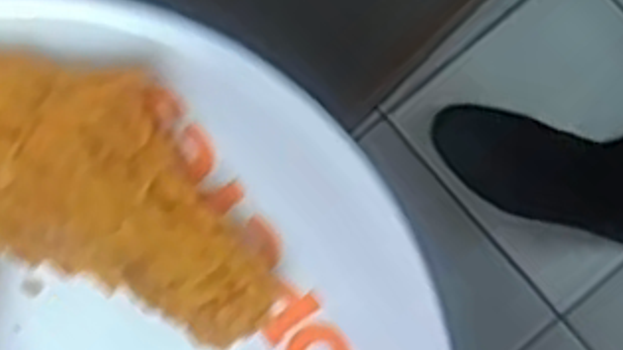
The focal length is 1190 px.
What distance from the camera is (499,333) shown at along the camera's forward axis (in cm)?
137.8

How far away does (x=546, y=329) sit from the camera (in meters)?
1.38

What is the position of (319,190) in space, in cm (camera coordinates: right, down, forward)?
(0.2, 0.4, 31.6)

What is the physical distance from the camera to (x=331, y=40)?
31.03 inches

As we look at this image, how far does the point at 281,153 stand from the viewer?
0.32 m

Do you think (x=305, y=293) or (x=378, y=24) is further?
(x=378, y=24)

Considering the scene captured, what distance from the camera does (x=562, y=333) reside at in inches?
54.09

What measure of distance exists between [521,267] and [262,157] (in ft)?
3.60

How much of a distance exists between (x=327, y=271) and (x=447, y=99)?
1.04 m

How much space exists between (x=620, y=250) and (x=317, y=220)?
43.59 inches

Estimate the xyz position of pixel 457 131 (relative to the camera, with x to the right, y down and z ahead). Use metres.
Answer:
(0.166, -0.049, 1.360)

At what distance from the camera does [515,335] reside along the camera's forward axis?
1379mm

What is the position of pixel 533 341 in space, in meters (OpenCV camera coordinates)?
(0.253, 0.190, 1.380)

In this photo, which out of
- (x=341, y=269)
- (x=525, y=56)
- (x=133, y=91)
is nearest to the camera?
(x=133, y=91)

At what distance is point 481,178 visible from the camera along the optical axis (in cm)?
137.0

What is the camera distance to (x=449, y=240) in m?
1.38

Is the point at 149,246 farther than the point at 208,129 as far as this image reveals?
No

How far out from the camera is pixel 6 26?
1.026 ft

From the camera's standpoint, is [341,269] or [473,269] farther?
[473,269]

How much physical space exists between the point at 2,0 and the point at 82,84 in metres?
0.04

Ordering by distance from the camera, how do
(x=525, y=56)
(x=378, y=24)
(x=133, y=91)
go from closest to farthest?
1. (x=133, y=91)
2. (x=378, y=24)
3. (x=525, y=56)

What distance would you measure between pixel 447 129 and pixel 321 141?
1058mm

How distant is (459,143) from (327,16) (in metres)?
0.60
